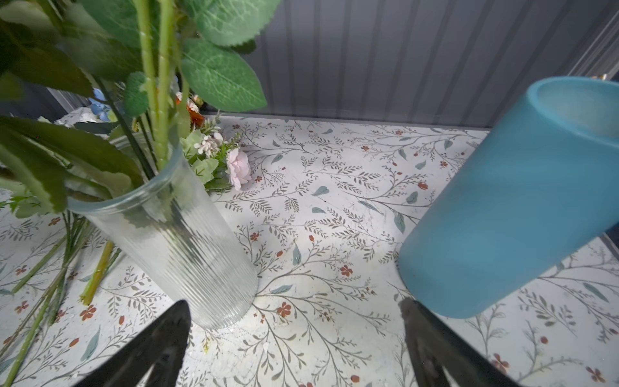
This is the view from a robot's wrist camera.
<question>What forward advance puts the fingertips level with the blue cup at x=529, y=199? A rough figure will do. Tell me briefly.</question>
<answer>Approx. 5 centimetres.</answer>
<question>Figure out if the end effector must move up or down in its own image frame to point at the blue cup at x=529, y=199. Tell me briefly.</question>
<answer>Should be up.</answer>
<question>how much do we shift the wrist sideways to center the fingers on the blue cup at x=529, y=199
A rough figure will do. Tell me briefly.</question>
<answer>14 centimetres right or so.</answer>
